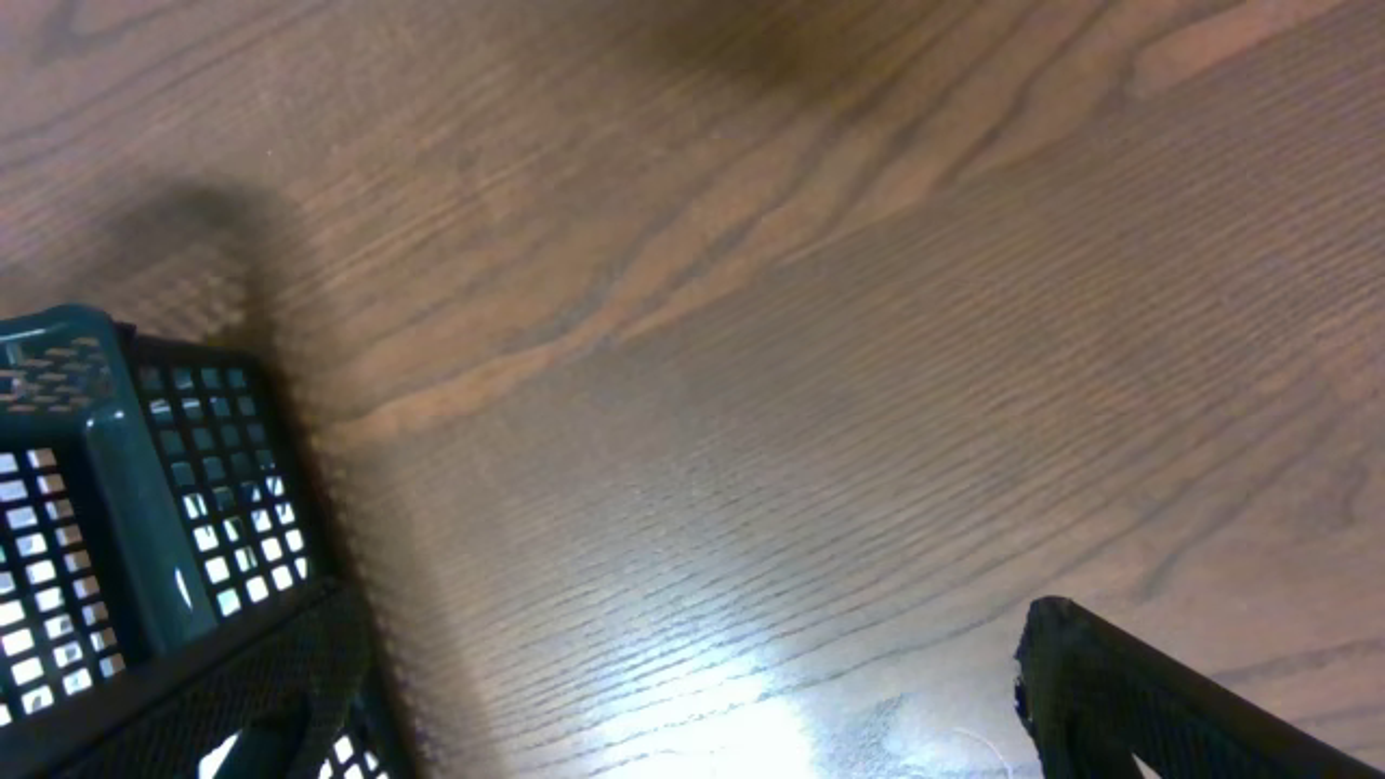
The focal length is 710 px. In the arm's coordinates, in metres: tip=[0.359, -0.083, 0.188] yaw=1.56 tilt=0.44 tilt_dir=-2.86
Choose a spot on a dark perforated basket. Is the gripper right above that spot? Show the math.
Dark perforated basket: pixel (122, 542)
Spot straight below the gripper: (751, 465)
Offset right in the picture ≈ -0.287 m
Offset up in the picture ≈ -0.039 m
Picture right, in the arm's axes = (cos(yaw), sin(yaw)) = (cos(1.56), sin(1.56)) = (0.011, 1.000)
Picture up, in the arm's axes = (-sin(yaw), cos(yaw)) = (-1.000, 0.011)
Move = offset right × picture right + offset up × picture up = -0.287 × (0.011, 1.000) + (-0.039) × (-1.000, 0.011) = (0.036, -0.287) m
Goal = tip + move = (0.359, -0.083) + (0.036, -0.287) = (0.395, -0.370) m
Length of the move = √(0.036² + (-0.287)²) = 0.289 m
Lined up (within 0.02 m)? 0.289 ≥ 0.02, so no
